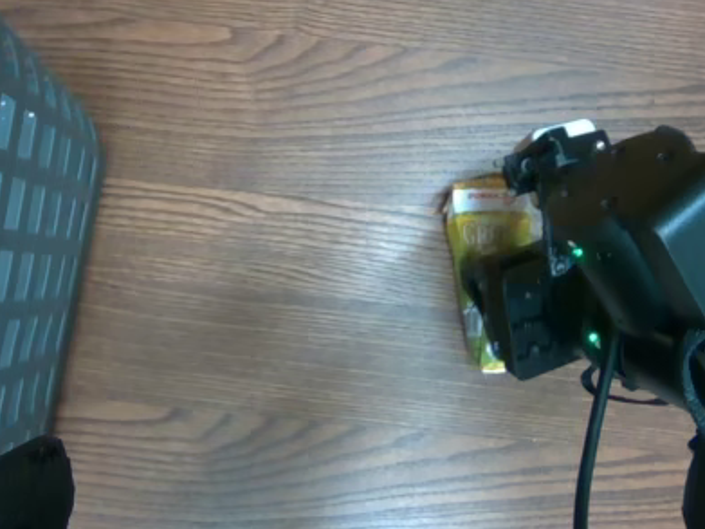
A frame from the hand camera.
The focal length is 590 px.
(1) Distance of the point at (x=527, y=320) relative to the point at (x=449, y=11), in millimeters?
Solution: 259 mm
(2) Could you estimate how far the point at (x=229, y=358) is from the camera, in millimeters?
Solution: 433 mm
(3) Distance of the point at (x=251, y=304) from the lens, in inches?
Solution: 17.1 in
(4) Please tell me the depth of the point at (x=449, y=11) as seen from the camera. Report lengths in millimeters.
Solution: 443 mm
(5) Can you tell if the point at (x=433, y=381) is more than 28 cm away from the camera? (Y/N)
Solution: Y
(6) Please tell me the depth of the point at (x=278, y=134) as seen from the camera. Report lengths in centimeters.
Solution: 43.9 cm
